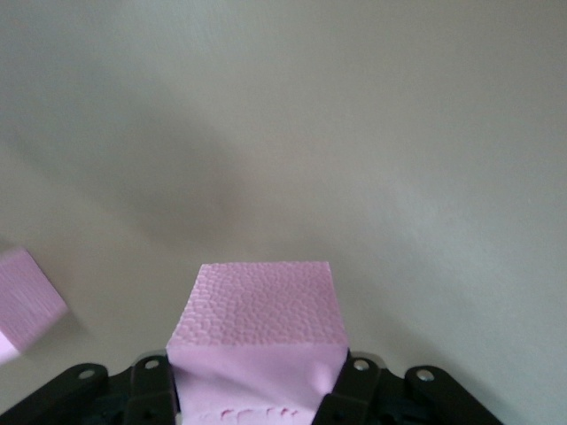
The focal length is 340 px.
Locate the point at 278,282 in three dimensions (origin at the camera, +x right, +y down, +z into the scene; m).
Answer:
(-0.003, 0.028, 0.145)

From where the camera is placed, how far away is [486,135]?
26.3 centimetres

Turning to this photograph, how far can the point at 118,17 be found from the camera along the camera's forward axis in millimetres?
233

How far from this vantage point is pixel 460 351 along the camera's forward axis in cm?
31.4

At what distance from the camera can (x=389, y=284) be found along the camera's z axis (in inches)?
11.56

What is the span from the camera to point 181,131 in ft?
0.83

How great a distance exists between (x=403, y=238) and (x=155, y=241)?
0.20 meters

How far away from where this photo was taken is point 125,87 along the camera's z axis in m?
0.24

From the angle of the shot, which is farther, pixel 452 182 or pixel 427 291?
pixel 427 291

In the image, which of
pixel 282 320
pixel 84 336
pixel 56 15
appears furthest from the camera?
pixel 84 336

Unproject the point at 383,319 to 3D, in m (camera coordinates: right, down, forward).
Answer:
(0.085, 0.091, 0.302)

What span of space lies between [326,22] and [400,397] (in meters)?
0.23

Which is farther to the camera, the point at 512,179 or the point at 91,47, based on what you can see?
the point at 512,179

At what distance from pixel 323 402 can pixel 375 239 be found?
206 millimetres

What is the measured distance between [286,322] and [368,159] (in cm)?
17.7

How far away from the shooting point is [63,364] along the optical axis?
0.30m

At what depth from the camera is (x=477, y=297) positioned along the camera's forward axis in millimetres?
300

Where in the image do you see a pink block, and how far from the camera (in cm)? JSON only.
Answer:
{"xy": [256, 342], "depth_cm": 11.1}
